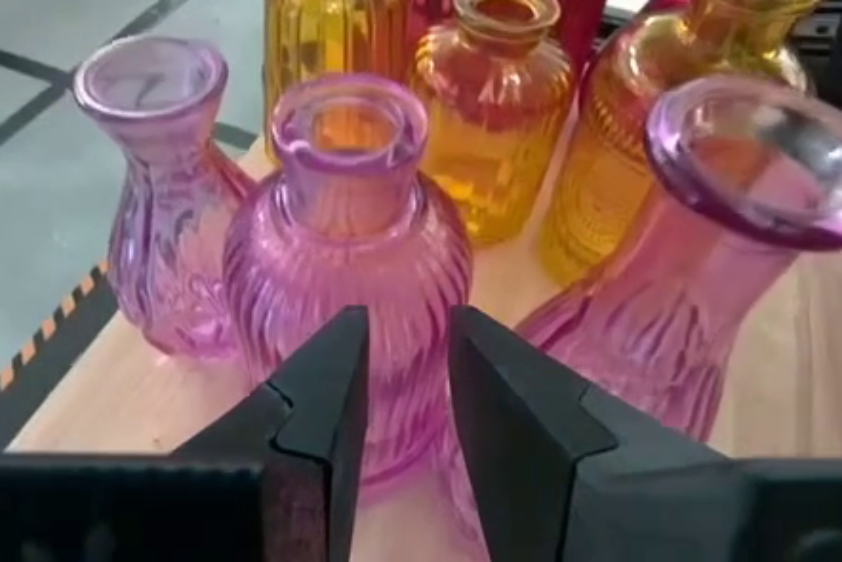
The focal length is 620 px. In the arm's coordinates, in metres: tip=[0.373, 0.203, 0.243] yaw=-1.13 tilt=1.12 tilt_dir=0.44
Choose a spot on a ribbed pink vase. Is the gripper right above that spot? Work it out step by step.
Ribbed pink vase: at (347, 267)
Spot straight below the gripper: (398, 533)
Gap right in the image: about -0.012 m
Gap up in the image: about 0.018 m
Image right, in the arm's axes = (cos(yaw), sin(yaw)) = (cos(-1.13), sin(-1.13)) = (0.427, -0.904)
Image up, in the arm's axes = (-sin(yaw), cos(yaw)) = (0.904, 0.427)
Move = gap right * image right + gap up * image up = -0.012 * (0.427, -0.904) + 0.018 * (0.904, 0.427) = (0.011, 0.019) m
Target = tip + move = (0.373, 0.203) + (0.011, 0.019) = (0.384, 0.222) m
Length of the move = sqrt(0.011^2 + 0.019^2) = 0.022 m
Lined up (within 0.02 m)? 0.022 >= 0.02, so no
